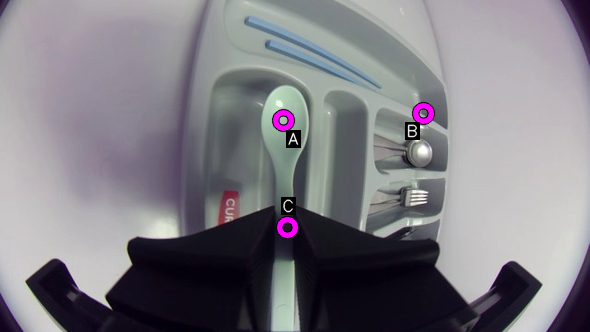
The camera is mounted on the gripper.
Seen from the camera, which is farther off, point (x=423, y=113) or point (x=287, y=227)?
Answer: point (x=423, y=113)
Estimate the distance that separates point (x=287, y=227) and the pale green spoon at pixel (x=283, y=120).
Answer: 0.052 meters
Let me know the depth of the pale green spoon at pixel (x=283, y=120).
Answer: 0.106 meters
